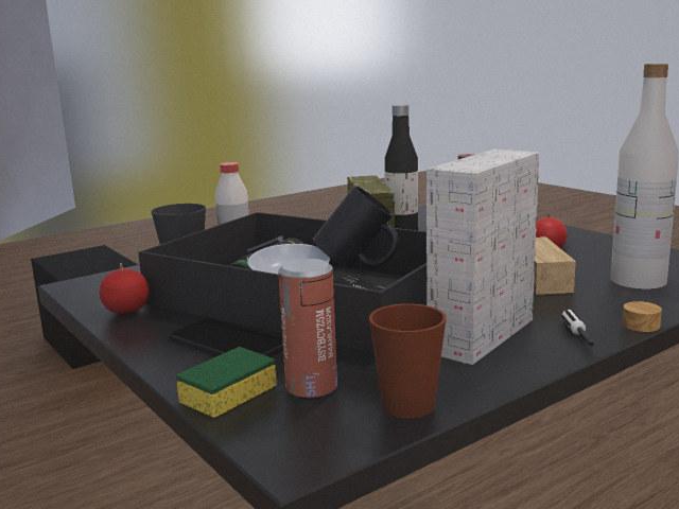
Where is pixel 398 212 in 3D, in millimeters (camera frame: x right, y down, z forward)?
(106, -75, 1305)

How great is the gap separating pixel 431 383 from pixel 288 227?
0.55m

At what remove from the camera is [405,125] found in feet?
4.19

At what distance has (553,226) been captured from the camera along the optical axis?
115.9 centimetres

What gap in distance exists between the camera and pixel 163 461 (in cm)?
232.3

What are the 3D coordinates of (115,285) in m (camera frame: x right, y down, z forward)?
(-0.292, 0.041, 0.954)

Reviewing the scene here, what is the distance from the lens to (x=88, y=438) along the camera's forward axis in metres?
2.48

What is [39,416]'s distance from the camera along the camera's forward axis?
2.65 m

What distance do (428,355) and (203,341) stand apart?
0.31 m

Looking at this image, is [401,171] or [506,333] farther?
[401,171]

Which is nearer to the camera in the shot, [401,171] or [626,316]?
[626,316]

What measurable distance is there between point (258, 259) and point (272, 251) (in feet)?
0.09

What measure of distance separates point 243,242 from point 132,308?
0.867 feet

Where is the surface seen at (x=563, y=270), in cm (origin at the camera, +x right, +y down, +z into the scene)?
(30.7, 2.2, 99.0)

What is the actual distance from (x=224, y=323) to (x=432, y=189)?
323 millimetres

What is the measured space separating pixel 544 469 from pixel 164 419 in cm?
171.9

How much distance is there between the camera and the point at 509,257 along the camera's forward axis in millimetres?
825

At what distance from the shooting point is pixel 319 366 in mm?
717

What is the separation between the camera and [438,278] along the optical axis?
31.07 inches

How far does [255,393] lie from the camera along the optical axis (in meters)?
0.74
